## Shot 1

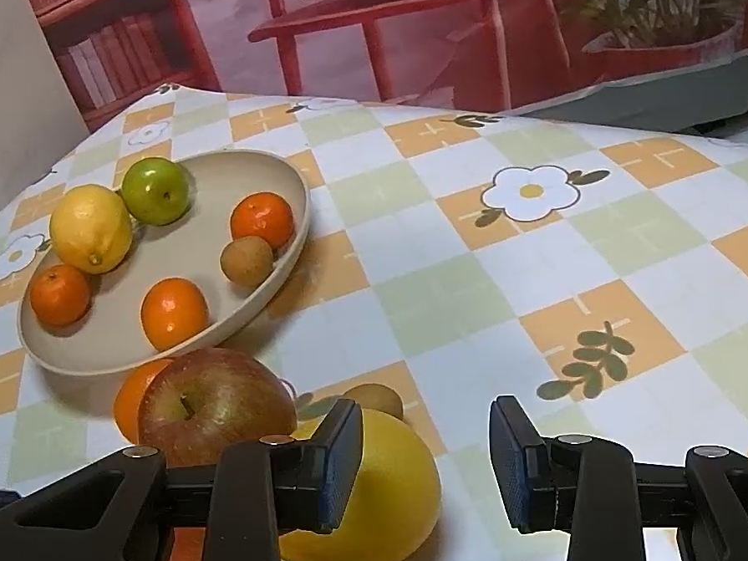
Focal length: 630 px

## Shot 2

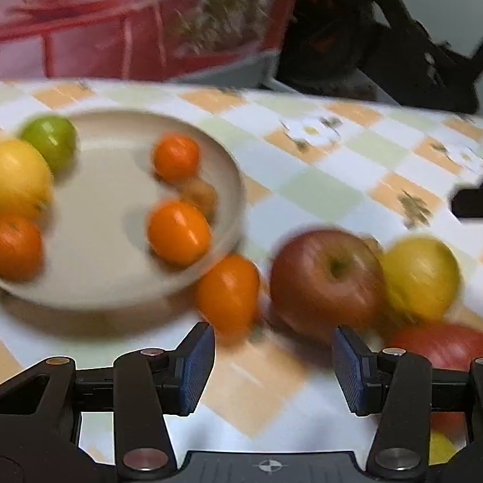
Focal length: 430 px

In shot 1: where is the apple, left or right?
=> left
